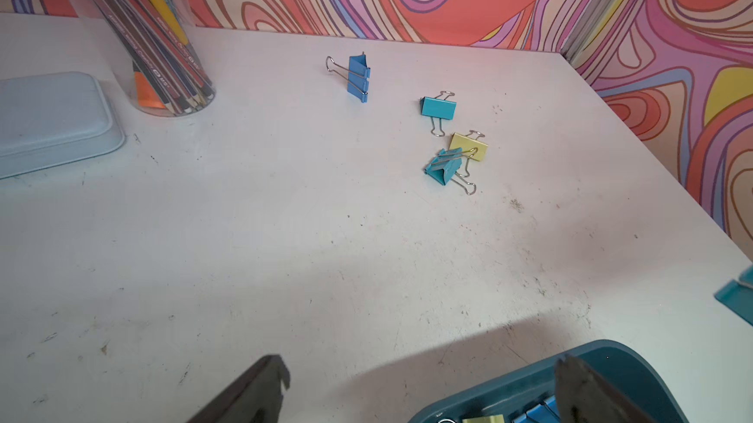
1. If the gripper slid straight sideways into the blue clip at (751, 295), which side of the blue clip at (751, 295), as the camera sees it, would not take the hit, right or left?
Right
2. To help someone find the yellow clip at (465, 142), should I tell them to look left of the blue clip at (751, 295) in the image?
Yes
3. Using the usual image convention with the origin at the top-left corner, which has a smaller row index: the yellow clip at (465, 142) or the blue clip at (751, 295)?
The yellow clip
